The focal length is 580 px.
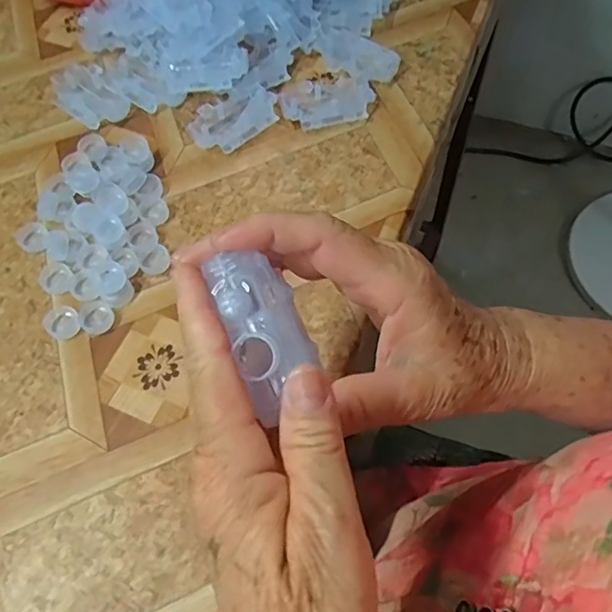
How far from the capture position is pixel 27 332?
36.2cm

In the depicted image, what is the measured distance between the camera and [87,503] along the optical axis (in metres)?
0.306

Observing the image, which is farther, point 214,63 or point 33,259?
point 214,63

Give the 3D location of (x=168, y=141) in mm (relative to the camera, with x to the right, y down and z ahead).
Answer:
(-106, -127, 448)

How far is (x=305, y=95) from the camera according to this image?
0.455 meters

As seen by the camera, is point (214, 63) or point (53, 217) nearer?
point (53, 217)

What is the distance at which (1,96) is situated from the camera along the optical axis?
480mm

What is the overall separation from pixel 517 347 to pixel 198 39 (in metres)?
0.343

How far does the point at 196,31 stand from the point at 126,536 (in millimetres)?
364

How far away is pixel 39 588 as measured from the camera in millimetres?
286

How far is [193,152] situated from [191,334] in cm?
26.3

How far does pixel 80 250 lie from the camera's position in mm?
388

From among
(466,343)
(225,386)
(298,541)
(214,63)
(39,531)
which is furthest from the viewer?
(214,63)

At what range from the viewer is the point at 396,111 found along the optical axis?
457 millimetres

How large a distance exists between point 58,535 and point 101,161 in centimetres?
26.4

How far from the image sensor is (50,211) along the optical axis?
0.405 metres

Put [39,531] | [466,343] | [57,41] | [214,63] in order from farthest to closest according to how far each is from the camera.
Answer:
[57,41]
[214,63]
[39,531]
[466,343]

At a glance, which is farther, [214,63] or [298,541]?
[214,63]

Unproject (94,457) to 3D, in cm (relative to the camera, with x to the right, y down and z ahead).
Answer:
(-11.6, 8.3, 31.8)

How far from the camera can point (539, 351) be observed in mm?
273

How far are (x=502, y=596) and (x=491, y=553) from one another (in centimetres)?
3.2

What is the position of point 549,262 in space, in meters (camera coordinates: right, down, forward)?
(0.618, -0.110, 1.469)

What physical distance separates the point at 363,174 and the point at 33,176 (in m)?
0.246
